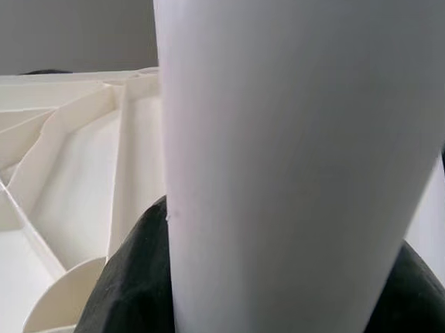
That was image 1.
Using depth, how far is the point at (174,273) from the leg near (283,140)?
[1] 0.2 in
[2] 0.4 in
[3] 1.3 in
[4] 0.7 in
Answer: [3]
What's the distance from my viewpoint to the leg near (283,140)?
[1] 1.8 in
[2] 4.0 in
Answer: [1]
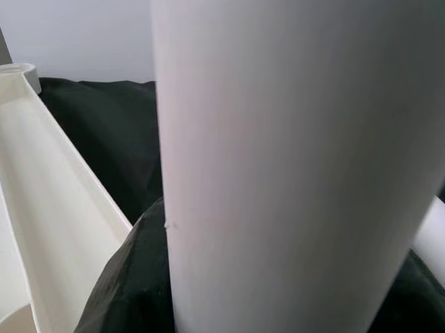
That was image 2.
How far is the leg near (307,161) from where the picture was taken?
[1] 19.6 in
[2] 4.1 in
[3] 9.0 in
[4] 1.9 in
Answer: [4]
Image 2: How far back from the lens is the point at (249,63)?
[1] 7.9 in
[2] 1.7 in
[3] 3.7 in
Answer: [2]
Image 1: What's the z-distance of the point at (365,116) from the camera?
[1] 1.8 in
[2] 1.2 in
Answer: [1]
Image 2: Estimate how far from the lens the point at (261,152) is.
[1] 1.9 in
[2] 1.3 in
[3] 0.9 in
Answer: [1]
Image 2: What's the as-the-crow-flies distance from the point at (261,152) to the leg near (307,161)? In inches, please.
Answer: 0.3 in
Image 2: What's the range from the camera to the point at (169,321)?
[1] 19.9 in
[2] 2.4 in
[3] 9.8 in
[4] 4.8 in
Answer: [2]
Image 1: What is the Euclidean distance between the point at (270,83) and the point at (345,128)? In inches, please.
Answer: 0.5 in
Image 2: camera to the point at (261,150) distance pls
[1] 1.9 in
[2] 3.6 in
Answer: [1]
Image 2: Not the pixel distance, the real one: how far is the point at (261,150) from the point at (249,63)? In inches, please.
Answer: 0.5 in
